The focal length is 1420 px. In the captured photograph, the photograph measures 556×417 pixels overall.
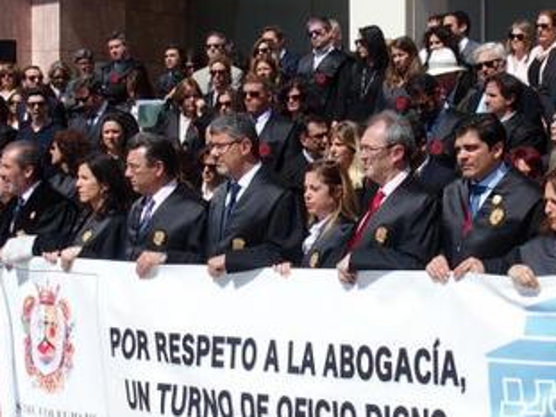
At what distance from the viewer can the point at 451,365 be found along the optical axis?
588 centimetres

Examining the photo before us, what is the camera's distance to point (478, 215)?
637 cm

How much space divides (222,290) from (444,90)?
456cm

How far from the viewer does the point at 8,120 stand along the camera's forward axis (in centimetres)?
1378

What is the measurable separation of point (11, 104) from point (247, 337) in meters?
9.32

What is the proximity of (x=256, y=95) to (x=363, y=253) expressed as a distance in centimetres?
468

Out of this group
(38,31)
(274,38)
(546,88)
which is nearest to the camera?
(546,88)

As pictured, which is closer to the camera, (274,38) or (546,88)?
(546,88)

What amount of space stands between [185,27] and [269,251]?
17305 mm

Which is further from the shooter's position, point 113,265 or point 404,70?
point 404,70

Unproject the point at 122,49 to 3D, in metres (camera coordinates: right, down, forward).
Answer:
(-1.59, -1.63, 14.62)

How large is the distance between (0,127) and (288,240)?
683 centimetres

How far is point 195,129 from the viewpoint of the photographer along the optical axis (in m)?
11.9

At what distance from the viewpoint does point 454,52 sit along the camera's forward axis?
11.7 metres

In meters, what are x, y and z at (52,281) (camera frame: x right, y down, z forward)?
(-1.18, 0.38, 7.52)

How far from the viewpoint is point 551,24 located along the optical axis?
1122 centimetres

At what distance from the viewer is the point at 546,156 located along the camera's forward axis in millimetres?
8798

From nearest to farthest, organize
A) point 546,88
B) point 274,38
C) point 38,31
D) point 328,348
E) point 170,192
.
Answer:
1. point 328,348
2. point 170,192
3. point 546,88
4. point 274,38
5. point 38,31

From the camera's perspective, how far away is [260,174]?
7.31 meters

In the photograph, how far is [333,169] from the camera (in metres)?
6.97

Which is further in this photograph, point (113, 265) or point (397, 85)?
point (397, 85)

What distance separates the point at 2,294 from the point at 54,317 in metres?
0.48

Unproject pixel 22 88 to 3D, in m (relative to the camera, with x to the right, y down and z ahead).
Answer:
(-2.74, -1.29, 15.39)
